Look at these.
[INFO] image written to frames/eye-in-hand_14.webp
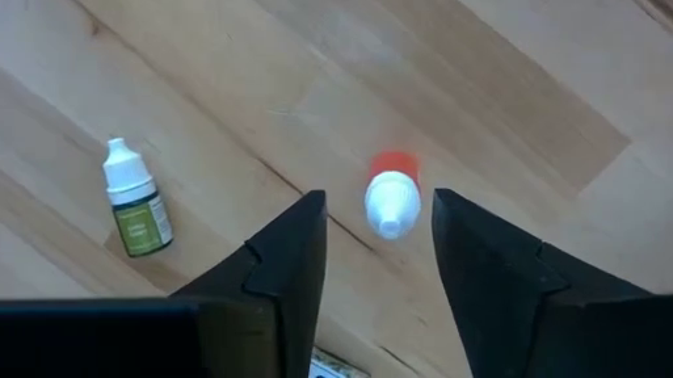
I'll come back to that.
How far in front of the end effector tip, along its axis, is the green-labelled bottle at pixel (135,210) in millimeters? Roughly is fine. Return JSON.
{"result_mm": 55}

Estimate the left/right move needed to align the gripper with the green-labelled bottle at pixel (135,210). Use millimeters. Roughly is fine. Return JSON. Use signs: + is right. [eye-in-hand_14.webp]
{"right_mm": -96}

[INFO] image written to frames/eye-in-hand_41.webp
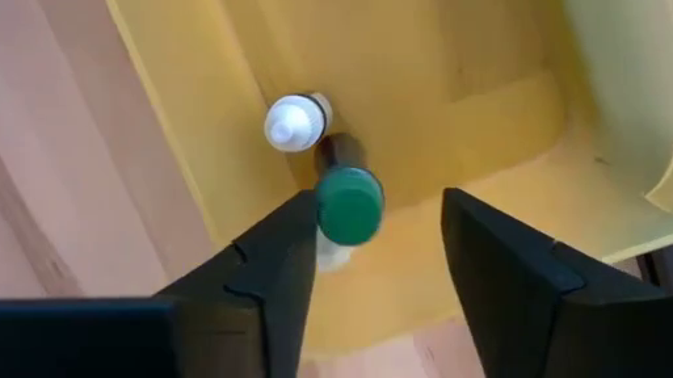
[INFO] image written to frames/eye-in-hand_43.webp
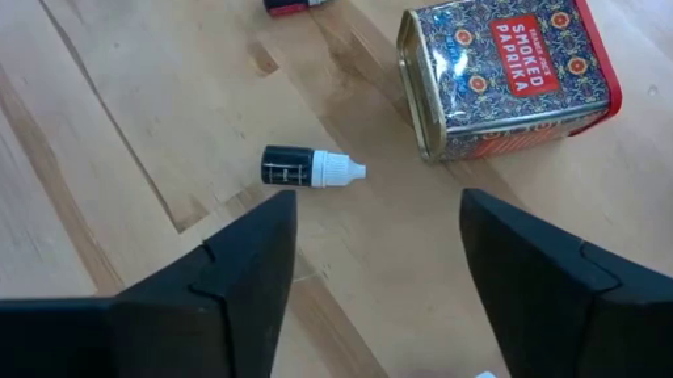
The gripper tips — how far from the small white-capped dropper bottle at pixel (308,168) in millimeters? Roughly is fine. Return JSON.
{"result_mm": 92}

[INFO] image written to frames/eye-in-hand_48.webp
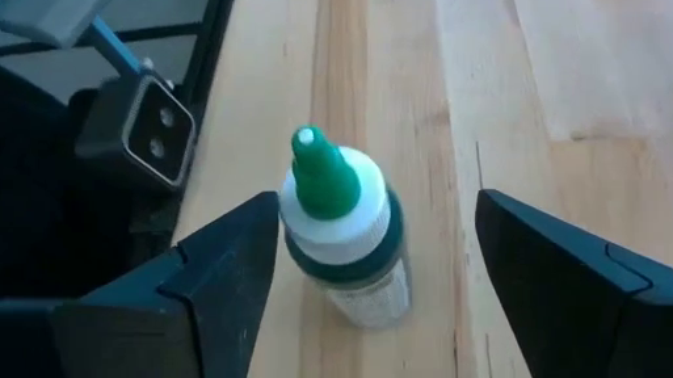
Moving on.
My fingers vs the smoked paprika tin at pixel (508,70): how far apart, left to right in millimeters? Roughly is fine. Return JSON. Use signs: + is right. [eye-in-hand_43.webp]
{"right_mm": 58}

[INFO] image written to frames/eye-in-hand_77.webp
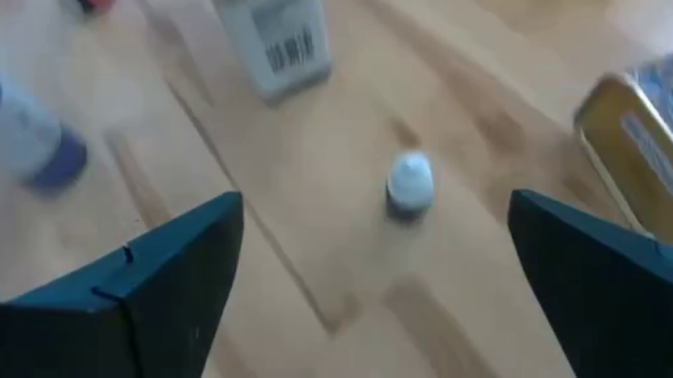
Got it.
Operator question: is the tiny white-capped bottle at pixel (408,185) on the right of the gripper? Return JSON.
{"result": true}

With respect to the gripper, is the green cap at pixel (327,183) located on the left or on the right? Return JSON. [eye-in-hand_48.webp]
{"result": "left"}

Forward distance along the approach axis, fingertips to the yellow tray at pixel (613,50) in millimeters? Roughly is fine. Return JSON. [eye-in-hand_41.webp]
{"result_mm": 35}

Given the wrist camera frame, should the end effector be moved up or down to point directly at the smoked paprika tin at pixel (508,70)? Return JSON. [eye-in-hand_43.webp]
{"result": "up"}

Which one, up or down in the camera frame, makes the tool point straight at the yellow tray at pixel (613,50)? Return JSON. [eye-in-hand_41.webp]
{"result": "up"}

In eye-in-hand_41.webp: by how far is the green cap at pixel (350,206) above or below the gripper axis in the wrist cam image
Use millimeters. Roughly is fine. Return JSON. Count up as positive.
{"up_mm": 3}

